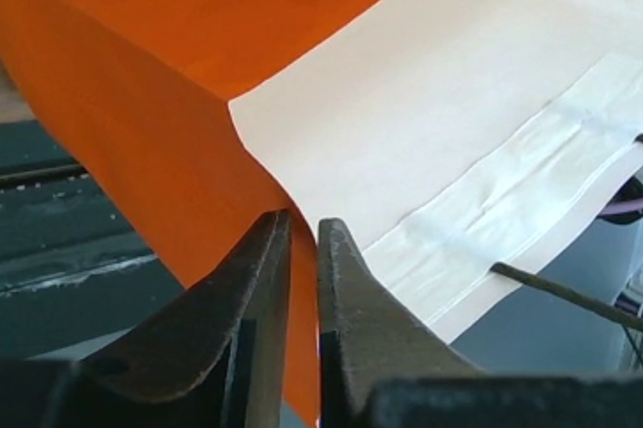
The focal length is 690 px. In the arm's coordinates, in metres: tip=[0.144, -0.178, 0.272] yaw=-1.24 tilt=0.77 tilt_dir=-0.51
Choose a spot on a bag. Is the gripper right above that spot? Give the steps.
Bag: at (245, 2)
Going straight down, the gripper lands at: (11, 12)
Error right in the picture ≈ 0.007 m
Error up in the picture ≈ 0.042 m
Picture right, in the arm's axes = (cos(yaw), sin(yaw)) = (cos(-1.24), sin(-1.24)) = (0.325, -0.946)
Picture up, in the arm's axes = (-sin(yaw), cos(yaw)) = (0.946, 0.325)
Move = error right × picture right + error up × picture up = 0.007 × (0.325, -0.946) + 0.042 × (0.946, 0.325) = (0.042, 0.007) m
Goal = tip + move = (0.144, -0.178) + (0.042, 0.007) = (0.186, -0.171) m
Distance to move = √(0.042² + 0.007²) = 0.043 m
Lined up (within 0.02 m)? 0.043 ≥ 0.02, so no
